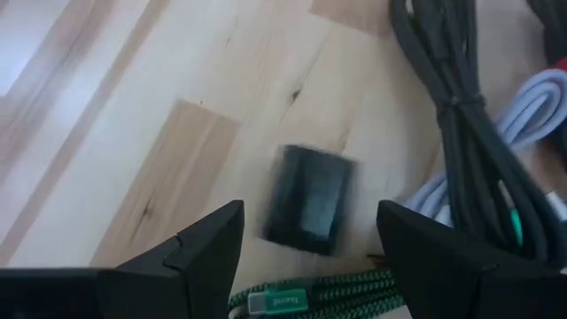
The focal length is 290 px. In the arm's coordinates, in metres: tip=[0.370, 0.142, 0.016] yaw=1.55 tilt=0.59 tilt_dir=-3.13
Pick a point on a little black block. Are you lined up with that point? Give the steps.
Little black block: at (306, 197)
Going straight down, the gripper lands at: (308, 214)
Error right in the image ~ 0.000 m
Error up in the image ~ 0.008 m
Image right, in the arm's axes = (cos(yaw), sin(yaw)) = (cos(1.55), sin(1.55)) = (0.021, 1.000)
Image up, in the arm's axes = (-sin(yaw), cos(yaw)) = (-1.000, 0.021)
Move = error right * image right + error up * image up = 0.000 * (0.021, 1.000) + 0.008 * (-1.000, 0.021) = (-0.008, 0.000) m
New position = tip + move = (0.370, 0.142) + (-0.008, 0.000) = (0.362, 0.142) m
Length of the move = sqrt((-0.008)**2 + 0.000**2) = 0.008 m
Lined up (within 0.02 m)? 0.008 < 0.02, so yes
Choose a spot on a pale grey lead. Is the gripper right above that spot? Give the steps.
Pale grey lead: at (532, 98)
Going straight down, the gripper lands at: (308, 214)
Error right in the image ~ 0.097 m
Error up in the image ~ 0.049 m
Image right, in the arm's axes = (cos(yaw), sin(yaw)) = (cos(1.55), sin(1.55)) = (0.021, 1.000)
Image up, in the arm's axes = (-sin(yaw), cos(yaw)) = (-1.000, 0.021)
Move = error right * image right + error up * image up = 0.097 * (0.021, 1.000) + 0.049 * (-1.000, 0.021) = (-0.047, 0.098) m
New position = tip + move = (0.370, 0.142) + (-0.047, 0.098) = (0.323, 0.240) m
Length of the move = sqrt((-0.047)**2 + 0.098**2) = 0.109 m
Lined up (within 0.02 m)? 0.109 >= 0.02, so no
